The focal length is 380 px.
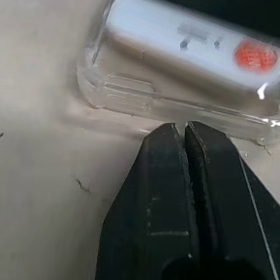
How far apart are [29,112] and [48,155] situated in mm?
15

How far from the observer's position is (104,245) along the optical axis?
0.205 ft

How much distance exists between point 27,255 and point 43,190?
16mm

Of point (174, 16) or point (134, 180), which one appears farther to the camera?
point (174, 16)

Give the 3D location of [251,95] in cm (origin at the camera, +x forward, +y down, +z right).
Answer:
(10.2, -1.2, 3.0)

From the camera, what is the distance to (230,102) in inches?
4.14

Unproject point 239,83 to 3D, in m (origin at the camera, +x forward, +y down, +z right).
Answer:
(0.101, -0.015, 0.027)

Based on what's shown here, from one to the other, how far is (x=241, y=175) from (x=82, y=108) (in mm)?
52

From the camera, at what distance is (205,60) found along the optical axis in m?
0.10

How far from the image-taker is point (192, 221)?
63 millimetres

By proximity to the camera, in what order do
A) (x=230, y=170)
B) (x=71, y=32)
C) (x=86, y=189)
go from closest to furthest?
1. (x=230, y=170)
2. (x=86, y=189)
3. (x=71, y=32)

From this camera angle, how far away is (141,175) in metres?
0.07

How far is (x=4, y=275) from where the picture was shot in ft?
0.28

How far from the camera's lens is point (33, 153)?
0.329 ft

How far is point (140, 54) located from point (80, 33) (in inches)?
0.93

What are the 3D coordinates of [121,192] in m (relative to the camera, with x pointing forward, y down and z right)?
(0.075, 0.010, -0.003)

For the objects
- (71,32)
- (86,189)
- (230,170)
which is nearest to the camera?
(230,170)

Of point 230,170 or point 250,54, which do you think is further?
point 250,54

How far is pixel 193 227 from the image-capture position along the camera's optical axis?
0.203 feet

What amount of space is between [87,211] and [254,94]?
53mm

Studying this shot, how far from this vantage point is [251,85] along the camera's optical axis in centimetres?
10.1

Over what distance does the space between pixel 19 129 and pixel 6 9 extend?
0.157ft
